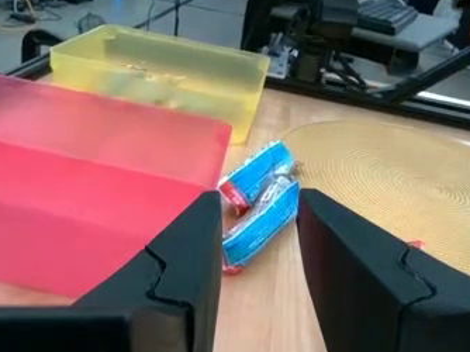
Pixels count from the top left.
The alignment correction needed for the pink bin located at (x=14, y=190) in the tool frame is 18.2 centimetres to the left and 13.0 centimetres down.
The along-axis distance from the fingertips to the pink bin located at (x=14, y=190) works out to 24.7 centimetres.
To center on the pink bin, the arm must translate left.
